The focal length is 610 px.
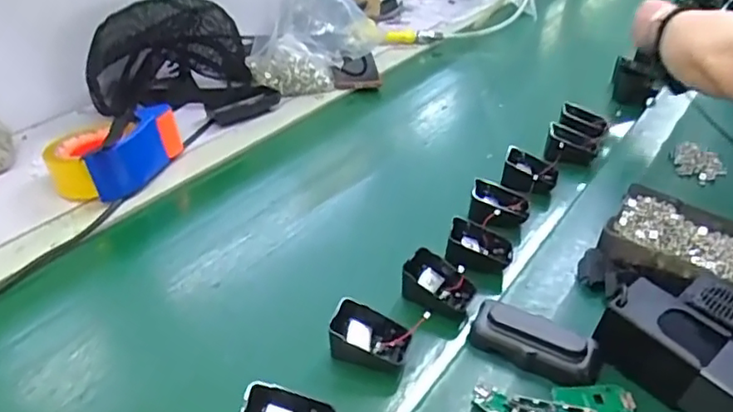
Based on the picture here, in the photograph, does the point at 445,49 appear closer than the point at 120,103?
No

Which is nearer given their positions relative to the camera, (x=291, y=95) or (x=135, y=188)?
(x=135, y=188)

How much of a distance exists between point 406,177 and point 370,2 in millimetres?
370

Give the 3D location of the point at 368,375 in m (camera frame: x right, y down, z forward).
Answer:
(0.002, 0.143, 0.510)

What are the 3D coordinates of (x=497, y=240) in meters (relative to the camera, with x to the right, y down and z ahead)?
(0.137, 0.036, 0.633)

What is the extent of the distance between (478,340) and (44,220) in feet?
1.584

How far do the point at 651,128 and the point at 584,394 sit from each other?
0.550 metres

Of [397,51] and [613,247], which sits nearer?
[613,247]

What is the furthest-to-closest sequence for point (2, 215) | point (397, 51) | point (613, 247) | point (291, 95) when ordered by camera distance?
point (397, 51) > point (291, 95) > point (2, 215) > point (613, 247)

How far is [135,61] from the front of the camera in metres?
0.919

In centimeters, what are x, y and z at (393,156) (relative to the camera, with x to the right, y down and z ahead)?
(4.6, -8.5, 104.0)

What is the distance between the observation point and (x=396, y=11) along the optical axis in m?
1.266

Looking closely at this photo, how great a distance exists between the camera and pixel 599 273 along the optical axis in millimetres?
593

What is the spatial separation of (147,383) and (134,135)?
28.7cm

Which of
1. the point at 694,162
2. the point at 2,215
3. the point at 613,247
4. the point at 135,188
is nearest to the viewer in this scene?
the point at 613,247

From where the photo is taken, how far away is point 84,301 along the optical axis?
0.638 m

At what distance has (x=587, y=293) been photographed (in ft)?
1.942

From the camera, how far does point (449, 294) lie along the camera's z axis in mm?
575

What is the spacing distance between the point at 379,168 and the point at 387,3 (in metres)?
0.428

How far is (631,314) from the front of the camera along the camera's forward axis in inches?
19.48

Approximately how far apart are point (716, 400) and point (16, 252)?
65.7 centimetres

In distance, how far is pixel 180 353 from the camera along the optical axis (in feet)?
2.246

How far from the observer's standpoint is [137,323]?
67.2 cm
